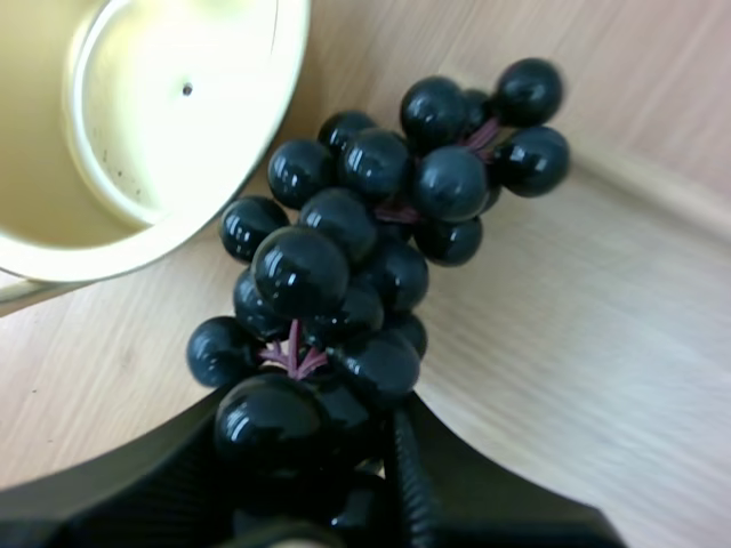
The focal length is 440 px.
Q: Estimate the distance between the camera and the surface at (495, 450). A rough figure will do. Say it as you would aloud.
A: eighteen centimetres
Q: Tell me the distance from the camera to the surface at (690, 489). A rough figure will do. Say it as you would aloud.
A: sixteen centimetres
Q: What's the depth of the surface at (169, 226) in this frame? A rough figure will do. Say it as you would aloud.
A: fourteen centimetres
Q: How far does the surface at (377, 502) lie from the point of view of this shot? A rough figure will do. Say it as you would aloud.
A: nine centimetres
Q: Need depth of the surface at (346, 214) from the camera. A rough figure will do. Say it as you would aloud.
A: eleven centimetres
Q: What's the distance from my viewpoint to the surface at (320, 375)? A rough figure will do. Say it as you would aloud.
A: eleven centimetres
Q: Report the depth value at the surface at (671, 172). A rough figure will do. Say it as you would aloud.
A: seventeen centimetres
Q: The surface at (690, 489) from the surface at (377, 502), distance? A rough figure will do. Say it as you would aloud.
A: fourteen centimetres
